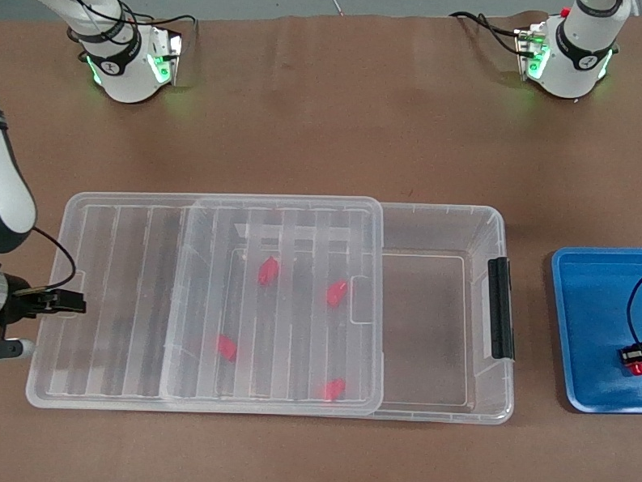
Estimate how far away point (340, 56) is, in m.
1.334
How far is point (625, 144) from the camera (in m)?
1.241
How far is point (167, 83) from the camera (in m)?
1.324
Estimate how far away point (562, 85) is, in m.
1.261
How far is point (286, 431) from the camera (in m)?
1.027
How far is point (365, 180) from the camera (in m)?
1.217
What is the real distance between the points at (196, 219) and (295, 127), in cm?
41.2
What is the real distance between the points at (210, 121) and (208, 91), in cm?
8.9
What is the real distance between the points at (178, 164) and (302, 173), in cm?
29.9
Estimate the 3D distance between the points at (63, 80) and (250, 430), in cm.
99.9
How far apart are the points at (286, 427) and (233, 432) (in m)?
0.106
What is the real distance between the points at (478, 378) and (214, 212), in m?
0.611
